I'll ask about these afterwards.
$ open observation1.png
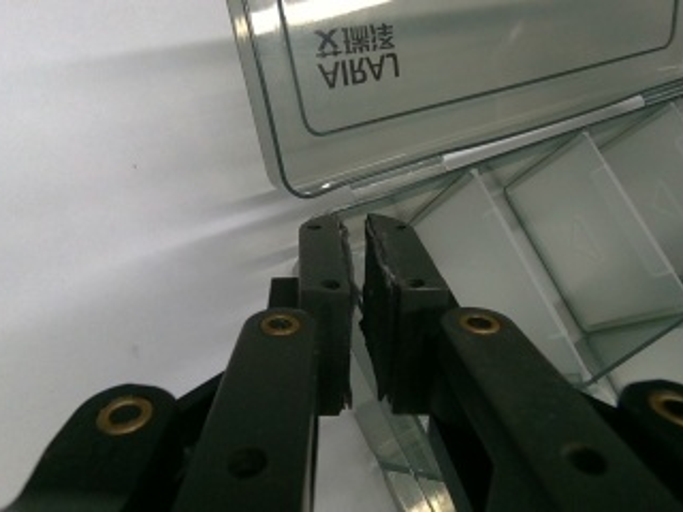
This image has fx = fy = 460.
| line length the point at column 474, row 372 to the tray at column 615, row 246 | 11cm |
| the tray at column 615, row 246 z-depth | 15cm |
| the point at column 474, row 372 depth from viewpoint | 7cm |
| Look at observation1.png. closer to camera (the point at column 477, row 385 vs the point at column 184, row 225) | The point at column 477, row 385 |
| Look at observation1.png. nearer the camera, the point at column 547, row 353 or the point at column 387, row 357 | The point at column 387, row 357 |
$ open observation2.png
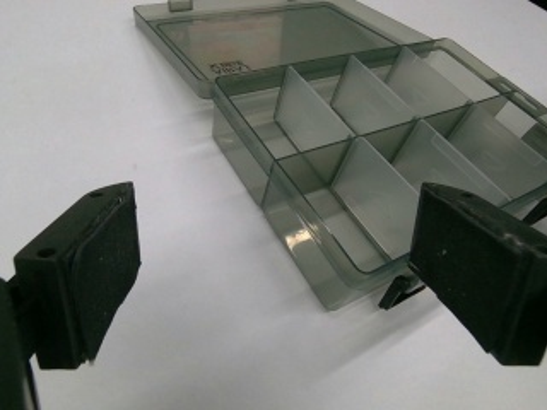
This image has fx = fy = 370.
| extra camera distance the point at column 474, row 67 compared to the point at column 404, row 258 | 12cm |
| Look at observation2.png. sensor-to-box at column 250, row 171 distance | 20cm |
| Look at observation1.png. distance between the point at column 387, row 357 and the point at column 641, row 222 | 11cm |
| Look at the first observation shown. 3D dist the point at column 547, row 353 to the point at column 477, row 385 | 7cm |
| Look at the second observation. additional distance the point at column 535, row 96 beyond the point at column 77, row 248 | 28cm |
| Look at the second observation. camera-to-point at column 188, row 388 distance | 14cm |
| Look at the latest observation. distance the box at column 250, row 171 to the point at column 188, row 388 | 11cm |
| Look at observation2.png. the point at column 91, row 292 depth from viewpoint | 7cm |
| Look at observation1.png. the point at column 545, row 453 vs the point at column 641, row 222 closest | The point at column 545, row 453 |
